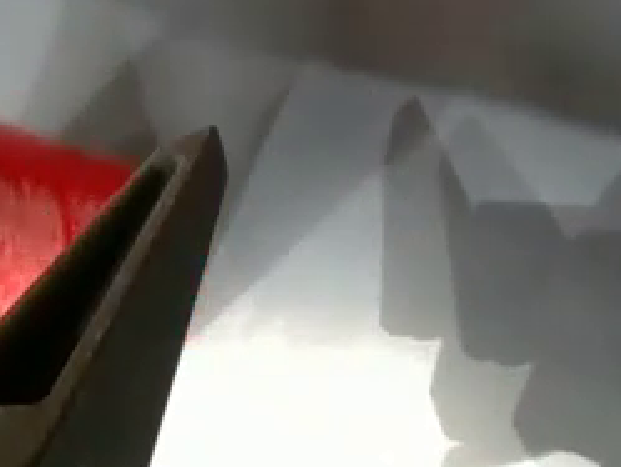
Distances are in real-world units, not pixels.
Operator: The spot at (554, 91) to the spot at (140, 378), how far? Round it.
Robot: 0.14m
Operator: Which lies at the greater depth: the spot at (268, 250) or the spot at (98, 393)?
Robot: the spot at (268, 250)
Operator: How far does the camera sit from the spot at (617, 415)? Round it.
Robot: 0.18m
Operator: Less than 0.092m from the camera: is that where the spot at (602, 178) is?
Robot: no
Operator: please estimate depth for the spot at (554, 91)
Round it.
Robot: 0.20m
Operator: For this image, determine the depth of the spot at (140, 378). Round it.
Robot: 0.10m
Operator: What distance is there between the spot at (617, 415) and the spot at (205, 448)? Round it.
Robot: 0.10m
